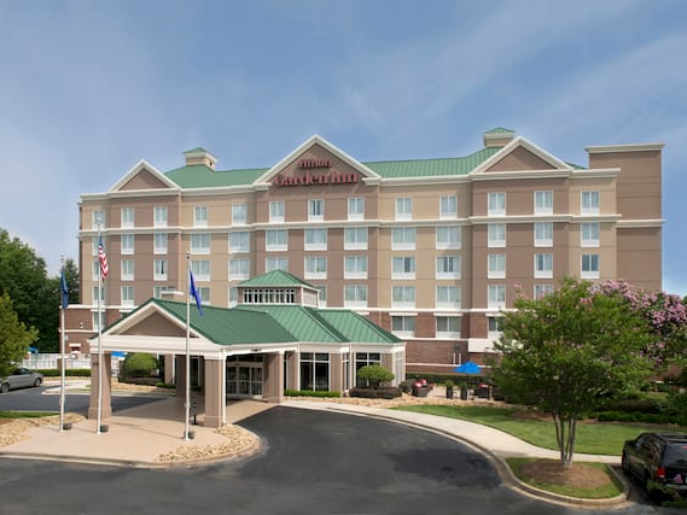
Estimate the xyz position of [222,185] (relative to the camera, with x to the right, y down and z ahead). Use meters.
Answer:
(-12.77, -7.66, 62.84)

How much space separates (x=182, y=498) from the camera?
1762 centimetres

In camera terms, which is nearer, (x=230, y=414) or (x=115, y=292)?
(x=230, y=414)

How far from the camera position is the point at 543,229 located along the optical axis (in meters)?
52.3

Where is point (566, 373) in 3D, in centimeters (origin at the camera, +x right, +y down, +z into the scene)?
(737, 383, 1987)

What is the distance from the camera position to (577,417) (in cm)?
2046

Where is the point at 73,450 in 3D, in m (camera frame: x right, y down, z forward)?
(-10.62, 7.58, 23.20)

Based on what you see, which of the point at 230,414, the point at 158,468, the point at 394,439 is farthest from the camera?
the point at 230,414

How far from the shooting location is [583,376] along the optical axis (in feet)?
64.7

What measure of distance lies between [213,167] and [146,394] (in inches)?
1450

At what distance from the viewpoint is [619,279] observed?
171 ft

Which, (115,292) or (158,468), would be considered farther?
(115,292)

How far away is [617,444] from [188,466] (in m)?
17.6

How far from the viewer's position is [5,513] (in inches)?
639

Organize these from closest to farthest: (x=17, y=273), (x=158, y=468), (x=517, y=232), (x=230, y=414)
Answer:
(x=158, y=468) → (x=230, y=414) → (x=517, y=232) → (x=17, y=273)

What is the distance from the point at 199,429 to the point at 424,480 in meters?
11.9

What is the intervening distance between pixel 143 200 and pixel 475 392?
40.4m

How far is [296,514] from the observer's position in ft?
53.9

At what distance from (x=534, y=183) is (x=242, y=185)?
2869 centimetres

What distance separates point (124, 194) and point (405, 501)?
5294 cm

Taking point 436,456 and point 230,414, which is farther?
point 230,414

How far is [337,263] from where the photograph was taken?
57.1 meters

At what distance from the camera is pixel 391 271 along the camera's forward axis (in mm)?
56924
